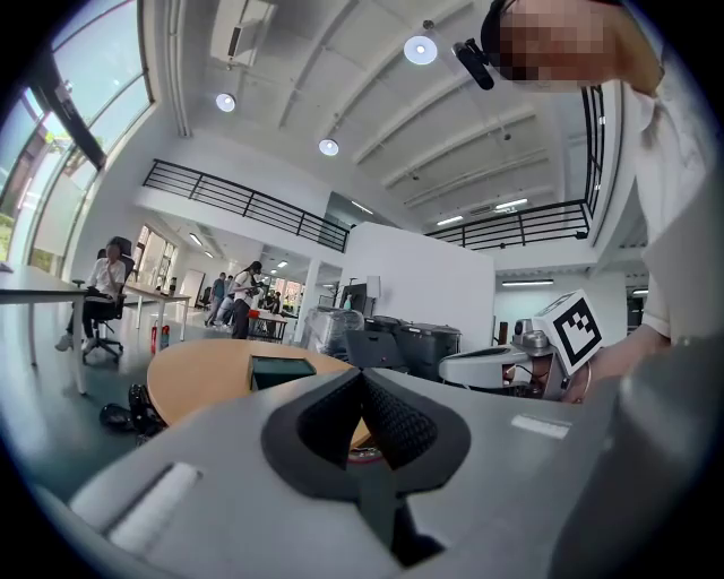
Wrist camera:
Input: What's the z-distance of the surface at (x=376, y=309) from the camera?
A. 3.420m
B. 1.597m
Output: A
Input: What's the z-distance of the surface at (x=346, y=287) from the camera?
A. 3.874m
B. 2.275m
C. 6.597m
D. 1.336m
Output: A
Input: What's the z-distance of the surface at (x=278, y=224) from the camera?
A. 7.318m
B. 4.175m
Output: B
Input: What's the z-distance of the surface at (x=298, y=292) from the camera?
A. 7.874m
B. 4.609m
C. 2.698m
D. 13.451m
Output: A
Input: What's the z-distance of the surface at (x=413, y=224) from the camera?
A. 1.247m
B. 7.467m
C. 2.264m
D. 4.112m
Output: B
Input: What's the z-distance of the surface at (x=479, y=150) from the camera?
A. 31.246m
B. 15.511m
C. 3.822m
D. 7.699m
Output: C
